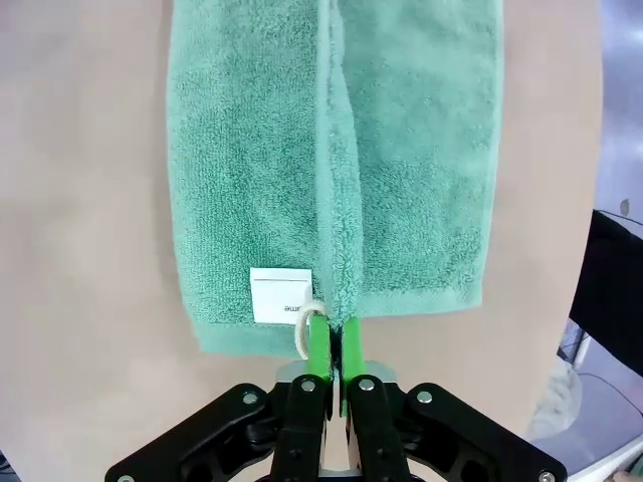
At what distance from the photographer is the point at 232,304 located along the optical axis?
20.7 cm

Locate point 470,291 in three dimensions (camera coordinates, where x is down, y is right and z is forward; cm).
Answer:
(3.0, 10.2, 23.8)

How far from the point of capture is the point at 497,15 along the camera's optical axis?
0.187 meters

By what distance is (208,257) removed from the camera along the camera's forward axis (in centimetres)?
19.9

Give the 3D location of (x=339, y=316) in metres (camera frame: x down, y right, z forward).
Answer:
(0.027, 0.006, 0.143)

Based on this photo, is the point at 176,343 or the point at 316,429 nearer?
the point at 316,429

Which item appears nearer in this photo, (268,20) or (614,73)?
(268,20)

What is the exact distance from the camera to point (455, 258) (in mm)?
229

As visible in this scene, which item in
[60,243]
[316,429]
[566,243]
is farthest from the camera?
[566,243]

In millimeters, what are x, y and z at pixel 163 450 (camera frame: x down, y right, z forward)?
(51, -40, 75)

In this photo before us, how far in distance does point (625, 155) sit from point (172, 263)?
1.851m

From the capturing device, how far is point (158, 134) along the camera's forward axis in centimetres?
19.0

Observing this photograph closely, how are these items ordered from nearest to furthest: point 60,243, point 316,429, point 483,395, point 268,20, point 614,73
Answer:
point 316,429 < point 268,20 < point 60,243 < point 483,395 < point 614,73

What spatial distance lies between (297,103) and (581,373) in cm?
207.0

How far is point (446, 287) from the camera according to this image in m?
0.234

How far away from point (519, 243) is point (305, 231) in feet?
0.531

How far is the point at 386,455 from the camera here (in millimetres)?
77

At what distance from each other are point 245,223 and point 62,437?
28.9 centimetres

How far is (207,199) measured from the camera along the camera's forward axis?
0.191 metres

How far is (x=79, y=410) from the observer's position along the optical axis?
9.53 inches

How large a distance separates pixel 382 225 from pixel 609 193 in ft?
5.397

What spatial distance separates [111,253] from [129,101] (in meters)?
0.096
